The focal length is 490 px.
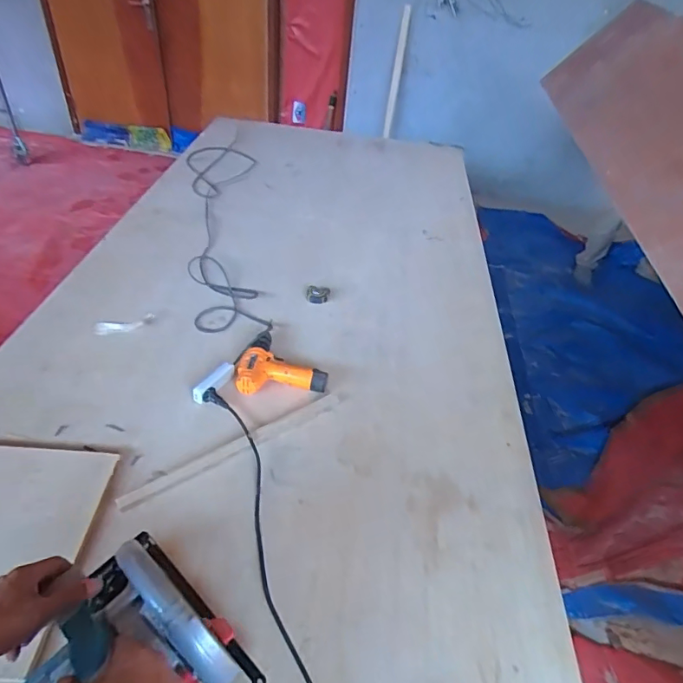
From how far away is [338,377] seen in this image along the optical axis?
3.914 ft

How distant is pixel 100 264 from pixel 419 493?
113.0 cm

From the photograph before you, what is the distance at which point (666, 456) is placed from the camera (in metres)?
2.040

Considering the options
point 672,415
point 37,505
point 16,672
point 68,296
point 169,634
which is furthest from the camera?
point 672,415

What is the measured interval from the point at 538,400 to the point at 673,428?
547 millimetres

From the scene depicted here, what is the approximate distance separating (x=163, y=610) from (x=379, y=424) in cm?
58.3

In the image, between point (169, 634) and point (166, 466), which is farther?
point (166, 466)

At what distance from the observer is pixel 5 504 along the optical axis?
0.834 metres

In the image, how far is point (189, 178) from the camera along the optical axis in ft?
5.961

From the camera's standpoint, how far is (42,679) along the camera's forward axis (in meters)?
0.558

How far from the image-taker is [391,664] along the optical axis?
73.9 cm

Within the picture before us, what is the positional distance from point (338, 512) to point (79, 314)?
80.6 cm

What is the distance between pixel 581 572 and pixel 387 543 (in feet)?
3.780

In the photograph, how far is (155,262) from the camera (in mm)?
1463

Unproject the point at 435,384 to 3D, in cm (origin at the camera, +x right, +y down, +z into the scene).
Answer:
(23.7, 10.8, 122.7)

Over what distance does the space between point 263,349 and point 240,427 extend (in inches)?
8.60

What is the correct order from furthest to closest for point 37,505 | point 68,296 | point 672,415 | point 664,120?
point 672,415, point 664,120, point 68,296, point 37,505

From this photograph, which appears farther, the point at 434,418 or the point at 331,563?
the point at 434,418

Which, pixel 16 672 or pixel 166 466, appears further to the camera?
pixel 166 466

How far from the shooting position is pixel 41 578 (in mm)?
572

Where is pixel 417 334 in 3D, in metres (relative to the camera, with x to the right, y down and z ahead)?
(0.218, -0.021, 1.397)

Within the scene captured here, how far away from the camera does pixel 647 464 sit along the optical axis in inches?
78.62

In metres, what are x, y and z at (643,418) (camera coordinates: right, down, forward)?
(1.310, 0.333, 2.112)
